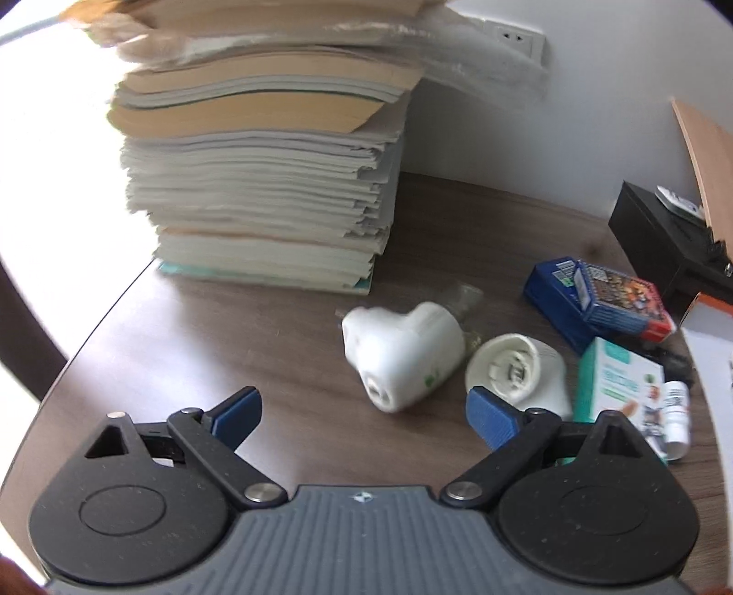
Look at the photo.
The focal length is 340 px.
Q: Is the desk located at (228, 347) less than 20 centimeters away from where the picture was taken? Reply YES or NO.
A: NO
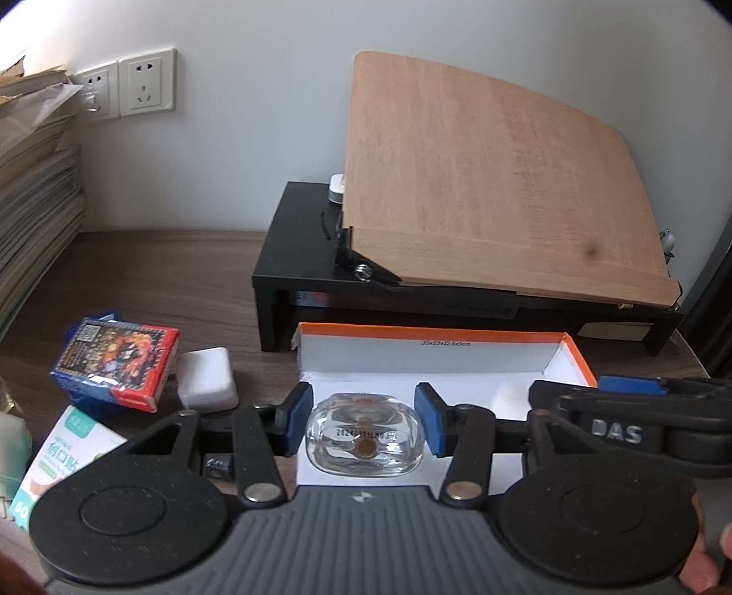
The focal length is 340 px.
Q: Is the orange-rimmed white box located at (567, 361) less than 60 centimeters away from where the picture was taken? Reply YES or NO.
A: YES
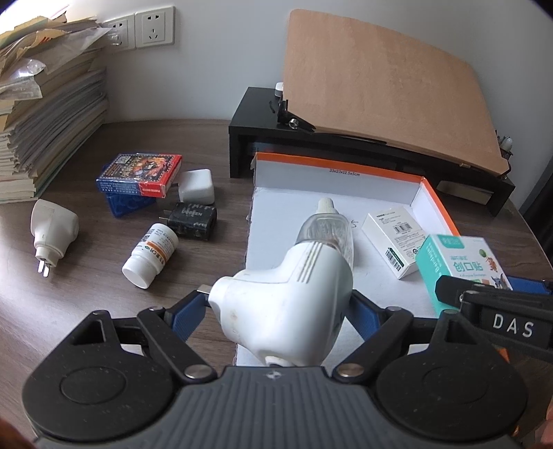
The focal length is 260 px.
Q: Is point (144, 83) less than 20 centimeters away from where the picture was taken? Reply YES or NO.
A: NO
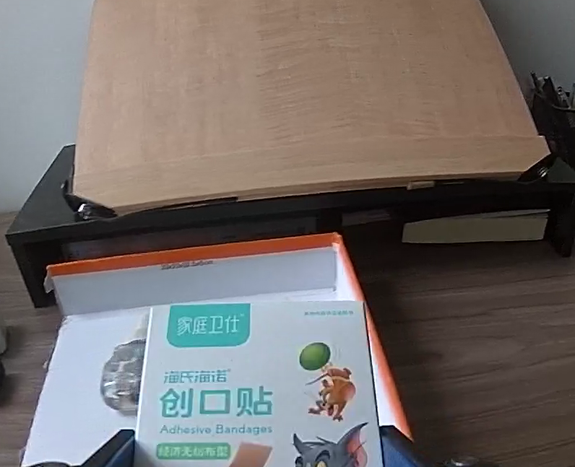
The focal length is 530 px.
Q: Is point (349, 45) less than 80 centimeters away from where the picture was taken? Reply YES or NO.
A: YES
